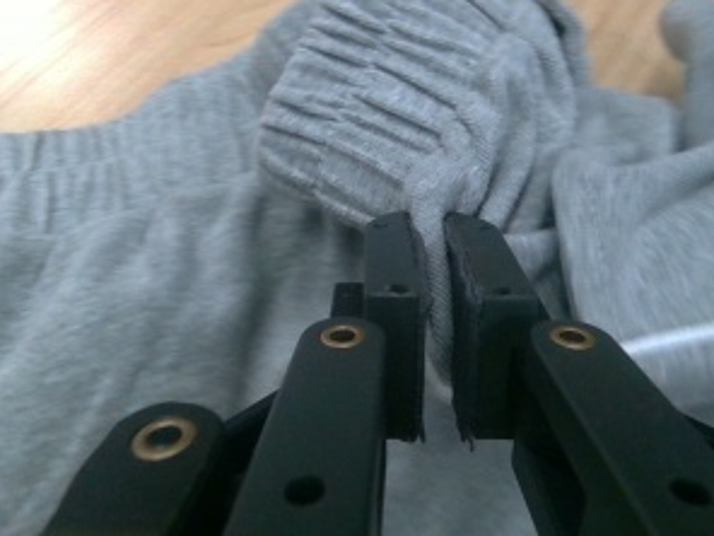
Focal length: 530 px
| range to the spot at <223, 56> (millimetres) | 191 |
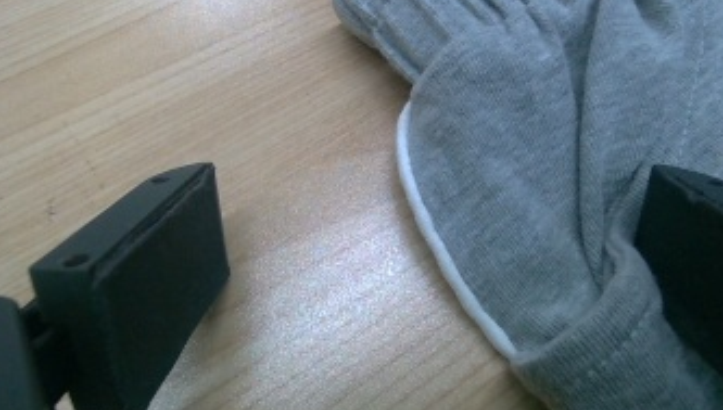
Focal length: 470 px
| range to the spot at <348, 33> (millimetres) | 127 |
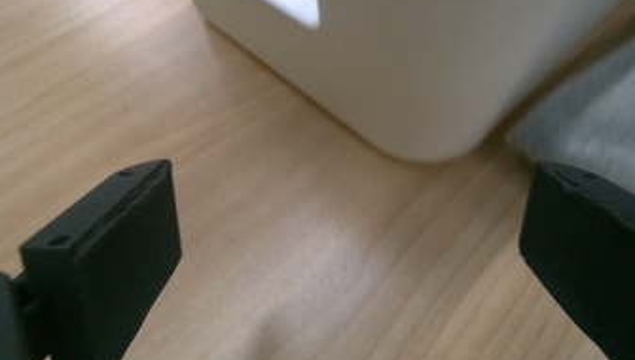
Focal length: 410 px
| range to the spot at <300, 275> (millimetres) | 156 |
